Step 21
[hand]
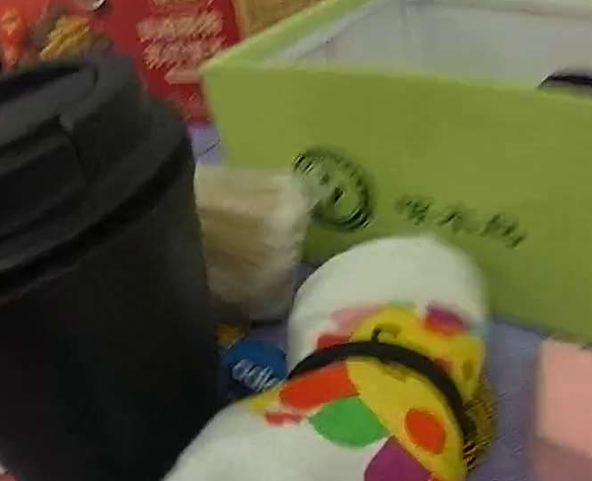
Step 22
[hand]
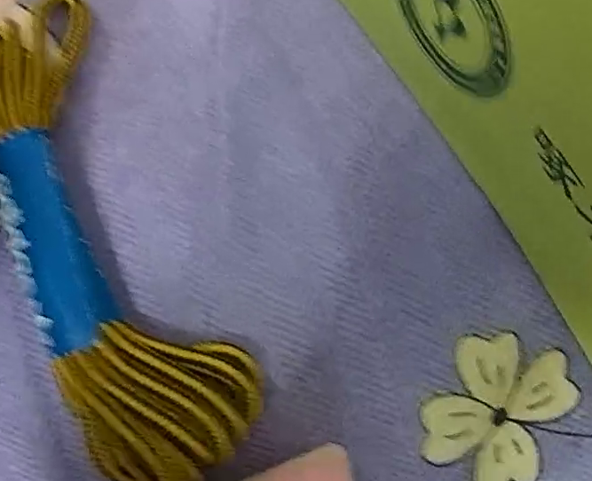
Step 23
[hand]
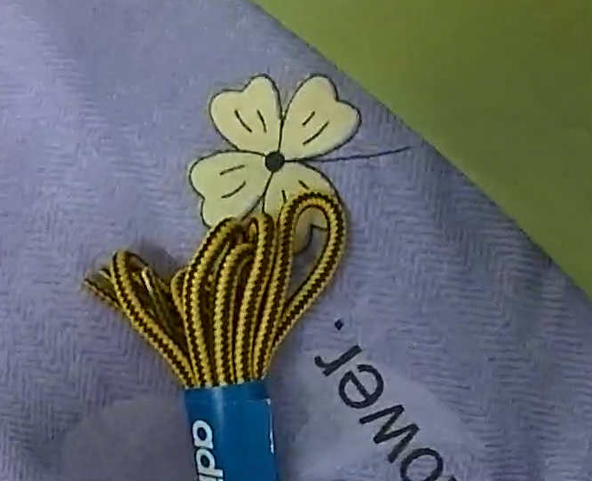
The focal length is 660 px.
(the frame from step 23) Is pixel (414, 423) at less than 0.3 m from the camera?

yes

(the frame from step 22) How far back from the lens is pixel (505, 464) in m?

0.119

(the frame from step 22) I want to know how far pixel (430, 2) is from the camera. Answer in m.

0.103

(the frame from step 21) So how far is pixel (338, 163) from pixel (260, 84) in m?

0.041

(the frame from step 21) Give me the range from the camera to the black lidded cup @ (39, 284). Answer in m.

0.112

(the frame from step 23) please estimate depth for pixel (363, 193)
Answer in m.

0.135

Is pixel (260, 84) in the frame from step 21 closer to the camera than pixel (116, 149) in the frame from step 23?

no

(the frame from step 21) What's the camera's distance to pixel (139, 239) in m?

0.124

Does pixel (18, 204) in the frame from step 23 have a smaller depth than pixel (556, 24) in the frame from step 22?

no

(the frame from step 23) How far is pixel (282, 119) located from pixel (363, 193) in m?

0.023

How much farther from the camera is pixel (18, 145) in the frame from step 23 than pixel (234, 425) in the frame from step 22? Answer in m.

0.022

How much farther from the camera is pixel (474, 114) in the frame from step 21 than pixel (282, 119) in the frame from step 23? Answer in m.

0.054

